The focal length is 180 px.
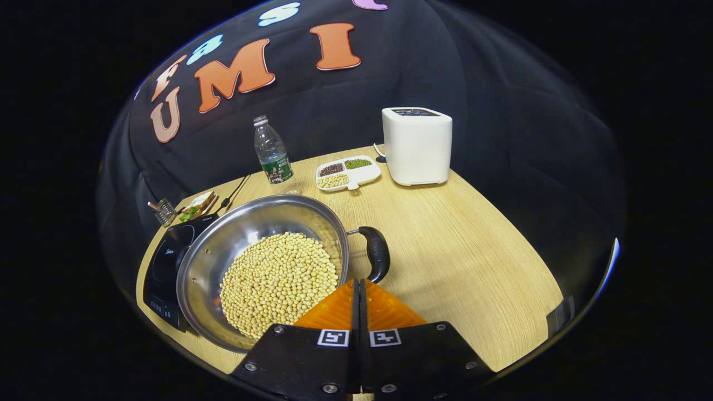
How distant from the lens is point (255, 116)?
1.652 ft

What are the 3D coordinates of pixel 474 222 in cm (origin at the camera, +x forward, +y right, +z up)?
(24.2, 19.0, -3.2)

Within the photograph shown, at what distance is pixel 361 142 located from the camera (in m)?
0.65

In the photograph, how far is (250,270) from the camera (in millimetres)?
221

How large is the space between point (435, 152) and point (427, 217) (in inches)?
5.48

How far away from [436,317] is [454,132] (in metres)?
0.74

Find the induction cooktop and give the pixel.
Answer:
[167, 267]

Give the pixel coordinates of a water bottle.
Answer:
[271, 150]

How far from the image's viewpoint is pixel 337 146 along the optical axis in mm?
645

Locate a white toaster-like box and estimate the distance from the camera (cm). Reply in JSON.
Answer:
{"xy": [416, 146], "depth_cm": 29.2}

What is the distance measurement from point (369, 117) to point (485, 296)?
66.8 cm

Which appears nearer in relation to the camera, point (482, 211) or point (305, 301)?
point (305, 301)

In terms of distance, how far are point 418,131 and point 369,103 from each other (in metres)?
0.39

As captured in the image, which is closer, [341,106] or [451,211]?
[451,211]

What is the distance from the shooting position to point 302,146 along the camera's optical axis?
2.040 ft

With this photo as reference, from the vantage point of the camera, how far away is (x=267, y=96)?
0.47 m

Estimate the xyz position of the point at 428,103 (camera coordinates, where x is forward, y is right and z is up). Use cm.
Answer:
(54.3, 27.4, 44.4)

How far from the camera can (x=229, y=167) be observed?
0.59 m

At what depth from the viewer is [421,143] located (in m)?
0.29

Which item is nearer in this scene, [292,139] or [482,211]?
[482,211]

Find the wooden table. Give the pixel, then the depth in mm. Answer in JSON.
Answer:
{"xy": [473, 262], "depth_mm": 187}
